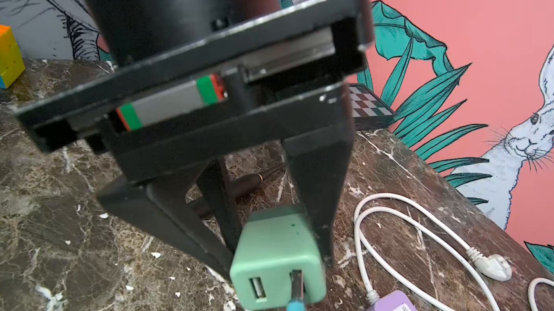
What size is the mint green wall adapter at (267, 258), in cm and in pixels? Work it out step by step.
Actual size ≈ 3.8 cm
Edge pixels: (232, 263), (318, 251)
Size in pixels = √((318 - 232)² + (263 - 251)²) = 87 px
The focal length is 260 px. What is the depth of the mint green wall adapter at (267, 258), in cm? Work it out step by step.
Depth = focal length · actual size / size in pixels = 260 · 3.8 / 87 = 11.4 cm
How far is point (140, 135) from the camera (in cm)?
7.4
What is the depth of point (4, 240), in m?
0.229
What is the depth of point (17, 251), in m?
0.226
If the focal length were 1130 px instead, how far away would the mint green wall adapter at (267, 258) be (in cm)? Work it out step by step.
Depth = focal length · actual size / size in pixels = 1130 · 3.8 / 87 = 49.4 cm
